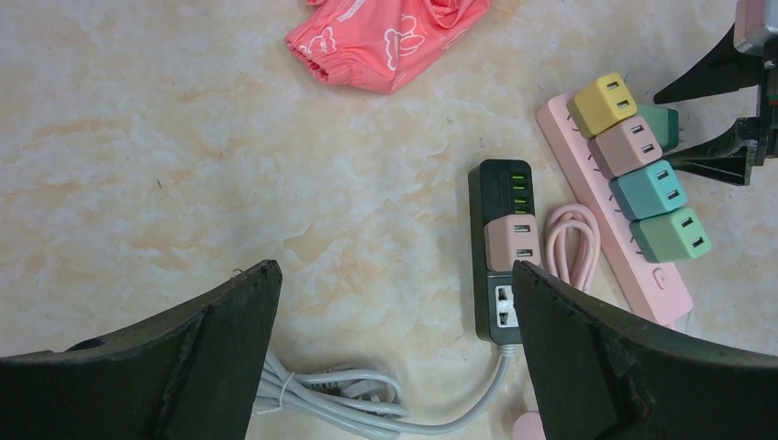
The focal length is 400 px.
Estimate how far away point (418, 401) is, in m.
0.334
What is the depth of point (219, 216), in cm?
33.5
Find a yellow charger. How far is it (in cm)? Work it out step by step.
Pixel: (604, 104)
Opposite edges: (590, 84), (613, 126)
Size in the image = √((613 - 590)² + (126 - 84)²) = 48 px
Real size ≈ 4.1 cm
Distance from the camera = focal length × real size / size in the image = 400 × 4.1 / 48 = 34.2 cm
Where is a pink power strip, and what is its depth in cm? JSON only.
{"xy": [652, 283], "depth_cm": 35.3}
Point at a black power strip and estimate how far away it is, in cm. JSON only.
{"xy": [501, 192], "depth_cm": 34.4}
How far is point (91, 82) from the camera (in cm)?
33.8
